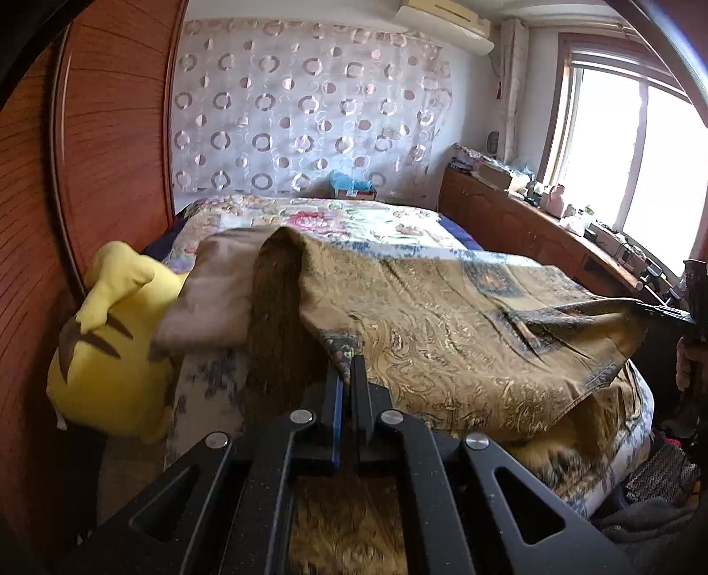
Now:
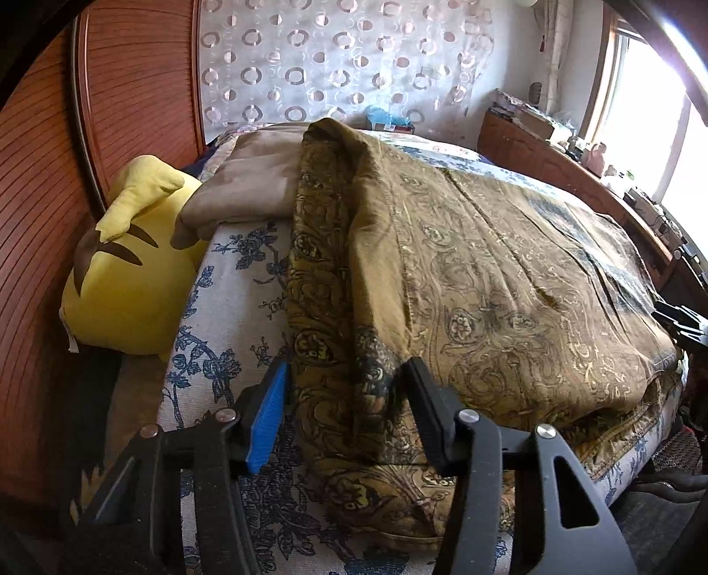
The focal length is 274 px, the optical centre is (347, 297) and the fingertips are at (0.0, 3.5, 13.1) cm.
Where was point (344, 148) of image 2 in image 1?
[292, 263]
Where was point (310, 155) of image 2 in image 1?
[260, 283]
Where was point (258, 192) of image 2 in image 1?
[216, 323]
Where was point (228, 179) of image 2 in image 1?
[191, 307]
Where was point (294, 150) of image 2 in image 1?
[248, 273]
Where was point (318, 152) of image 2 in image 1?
[267, 280]
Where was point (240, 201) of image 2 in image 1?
[201, 332]
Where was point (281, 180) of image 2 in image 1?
[236, 310]
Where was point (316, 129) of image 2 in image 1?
[270, 241]
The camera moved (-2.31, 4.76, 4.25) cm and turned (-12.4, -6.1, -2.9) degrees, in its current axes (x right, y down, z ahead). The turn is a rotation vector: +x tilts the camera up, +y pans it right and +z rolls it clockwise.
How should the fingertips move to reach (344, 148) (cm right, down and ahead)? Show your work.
In image 1: (292, 263)
Lens distortion: too large to triangulate
Estimated depth ~ 22.0 cm
Right of the camera ~ -0.3 cm
Down from the camera ~ -13.3 cm
Offset = (right, down, depth) - fingertips = (-0.3, -13.3, 22.0) - (0.0, 3.5, 13.1) = (-0.3, -16.8, 8.9) cm
Between the fingers? no
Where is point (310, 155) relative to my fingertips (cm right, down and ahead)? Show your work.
In image 1: (260, 283)
Lens distortion: too large to triangulate
Estimated depth ~ 21.5 cm
Right of the camera ~ -3.2 cm
Down from the camera ~ -12.4 cm
Offset = (right, down, depth) - fingertips = (-3.2, -12.4, 21.5) - (0.0, 3.5, 13.1) = (-3.2, -15.9, 8.4) cm
Between the fingers? no
